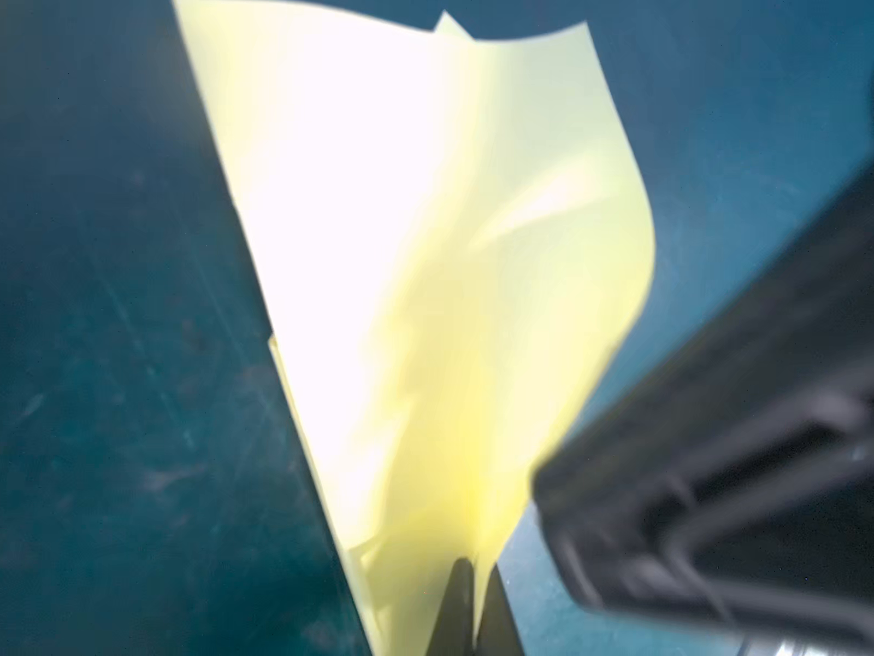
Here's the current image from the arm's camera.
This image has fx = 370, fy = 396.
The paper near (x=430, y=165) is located 94 millimetres from the end effector's fingertips.
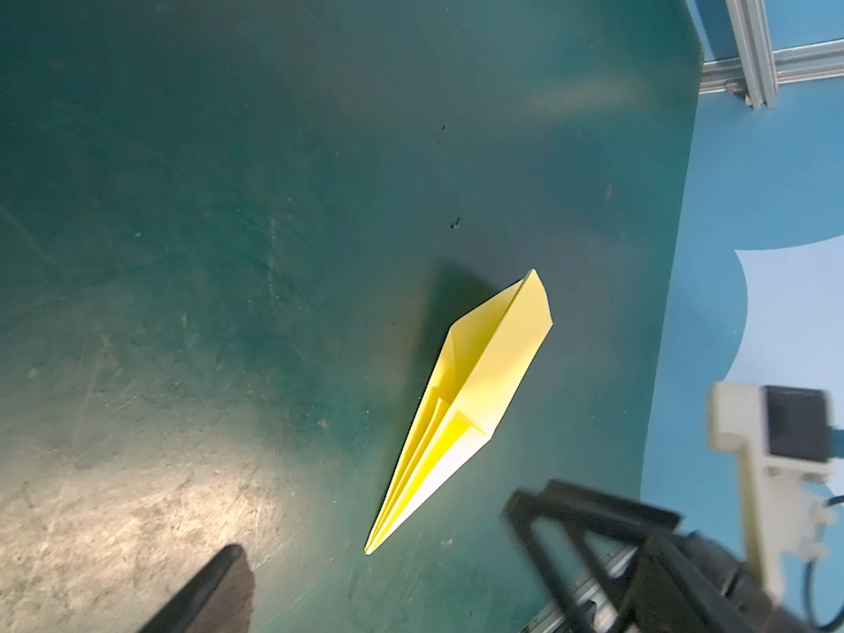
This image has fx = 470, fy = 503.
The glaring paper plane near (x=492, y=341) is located 220 millimetres from the end effector's fingertips.
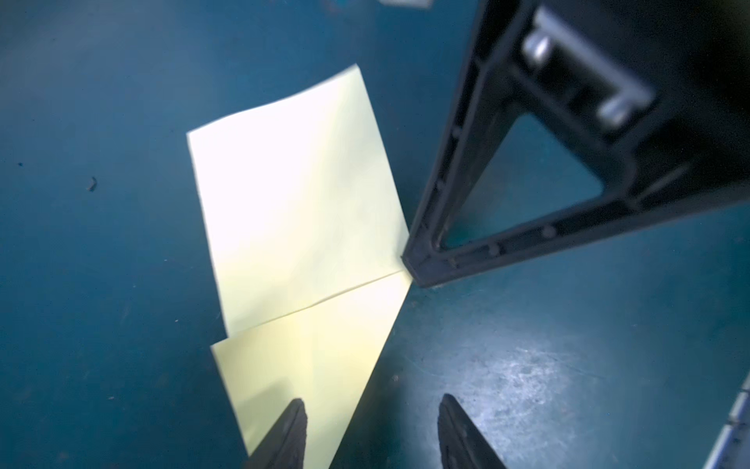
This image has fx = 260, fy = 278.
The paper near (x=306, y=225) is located 90 millimetres from the end effector's fingertips.
